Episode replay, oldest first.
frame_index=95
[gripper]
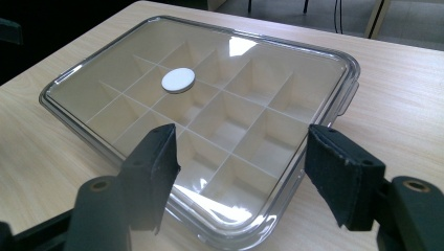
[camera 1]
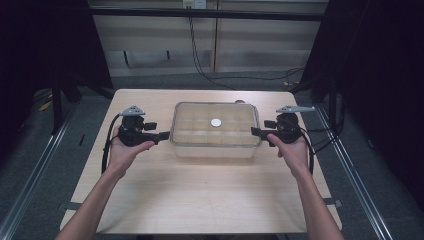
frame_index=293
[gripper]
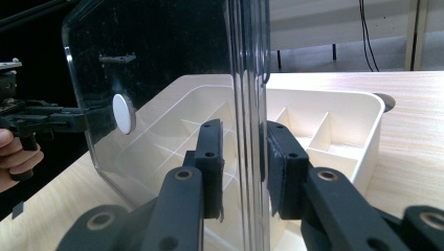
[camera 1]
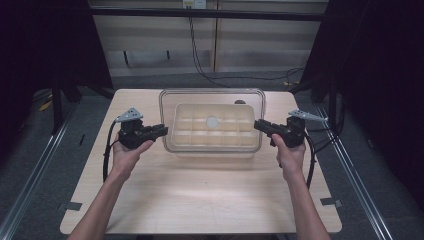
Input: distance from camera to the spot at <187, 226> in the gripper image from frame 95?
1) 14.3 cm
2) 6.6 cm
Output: 1
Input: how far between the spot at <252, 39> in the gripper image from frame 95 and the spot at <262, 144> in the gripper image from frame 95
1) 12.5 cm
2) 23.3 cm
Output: 1
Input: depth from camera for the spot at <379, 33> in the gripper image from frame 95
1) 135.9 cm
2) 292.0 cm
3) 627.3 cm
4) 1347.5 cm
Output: 1
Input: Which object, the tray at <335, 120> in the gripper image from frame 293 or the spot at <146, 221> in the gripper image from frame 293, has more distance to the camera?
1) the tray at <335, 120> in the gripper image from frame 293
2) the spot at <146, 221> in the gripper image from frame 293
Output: 1
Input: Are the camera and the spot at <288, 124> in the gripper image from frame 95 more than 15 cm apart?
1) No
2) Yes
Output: 2
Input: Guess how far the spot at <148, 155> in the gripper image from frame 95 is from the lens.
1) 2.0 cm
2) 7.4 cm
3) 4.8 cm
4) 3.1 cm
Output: 2
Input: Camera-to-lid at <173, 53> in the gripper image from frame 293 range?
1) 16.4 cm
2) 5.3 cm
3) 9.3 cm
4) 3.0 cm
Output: 1
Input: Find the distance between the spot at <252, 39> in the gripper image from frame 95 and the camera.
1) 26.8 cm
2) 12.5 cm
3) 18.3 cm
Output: 1
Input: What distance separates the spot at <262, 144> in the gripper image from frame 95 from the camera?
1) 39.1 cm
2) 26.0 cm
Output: 2
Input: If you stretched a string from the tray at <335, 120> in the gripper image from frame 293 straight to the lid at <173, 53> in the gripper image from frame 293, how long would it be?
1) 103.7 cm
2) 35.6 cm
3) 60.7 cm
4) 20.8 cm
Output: 4
